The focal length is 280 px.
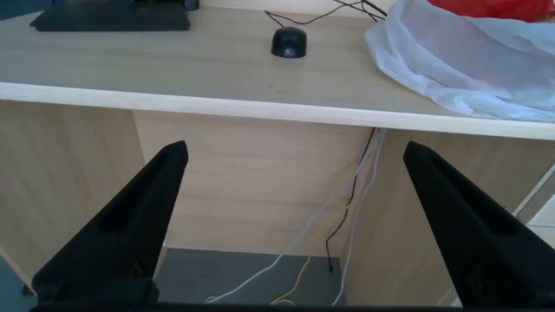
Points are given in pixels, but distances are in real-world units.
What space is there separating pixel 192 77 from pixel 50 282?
0.940 ft

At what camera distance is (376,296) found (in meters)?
0.798

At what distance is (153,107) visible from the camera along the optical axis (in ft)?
0.927

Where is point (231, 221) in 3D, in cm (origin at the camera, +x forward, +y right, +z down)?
(105.6, -18.2, 23.4)

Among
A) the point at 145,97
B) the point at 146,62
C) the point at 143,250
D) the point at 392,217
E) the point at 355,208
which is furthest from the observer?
the point at 355,208

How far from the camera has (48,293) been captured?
6.2cm

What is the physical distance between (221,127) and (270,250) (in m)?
0.591

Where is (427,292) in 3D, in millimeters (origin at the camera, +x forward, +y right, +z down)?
(570, 308, 275)

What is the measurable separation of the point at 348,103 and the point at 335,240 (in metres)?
0.899

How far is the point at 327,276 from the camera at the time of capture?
1096 millimetres

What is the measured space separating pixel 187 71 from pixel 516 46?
12.88 inches

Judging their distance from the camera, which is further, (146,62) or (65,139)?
(65,139)

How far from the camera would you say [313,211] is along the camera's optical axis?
1.012 meters

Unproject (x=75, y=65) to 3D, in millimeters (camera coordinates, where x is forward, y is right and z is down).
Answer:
(325, -243, -113)

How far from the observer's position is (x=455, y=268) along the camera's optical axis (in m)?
0.093

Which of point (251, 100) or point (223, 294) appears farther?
point (223, 294)

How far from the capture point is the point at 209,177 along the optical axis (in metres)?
0.927

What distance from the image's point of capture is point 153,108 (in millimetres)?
283

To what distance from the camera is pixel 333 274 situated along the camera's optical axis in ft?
3.622

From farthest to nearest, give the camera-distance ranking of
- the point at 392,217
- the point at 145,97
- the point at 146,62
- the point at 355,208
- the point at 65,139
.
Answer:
1. the point at 355,208
2. the point at 392,217
3. the point at 65,139
4. the point at 146,62
5. the point at 145,97

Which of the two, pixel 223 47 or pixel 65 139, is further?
pixel 65 139

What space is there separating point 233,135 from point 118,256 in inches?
30.30

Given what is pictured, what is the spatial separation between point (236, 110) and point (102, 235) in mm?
216
